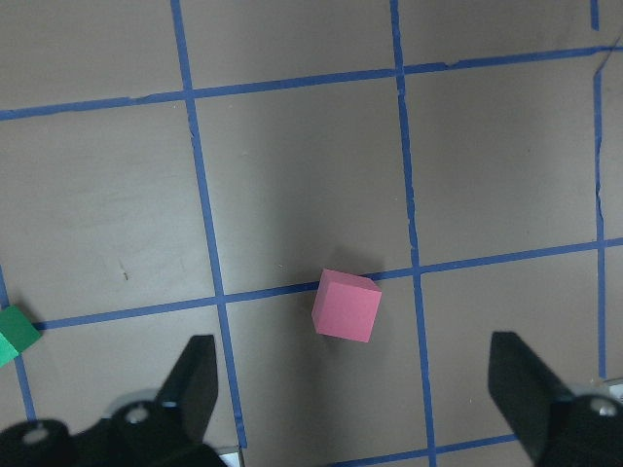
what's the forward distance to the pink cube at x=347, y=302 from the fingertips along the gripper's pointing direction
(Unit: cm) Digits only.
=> 31.3
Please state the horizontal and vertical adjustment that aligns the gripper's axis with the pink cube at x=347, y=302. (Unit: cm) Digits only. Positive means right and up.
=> [1.2, -10.2]
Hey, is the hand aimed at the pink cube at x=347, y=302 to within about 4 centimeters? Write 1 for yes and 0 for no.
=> 0
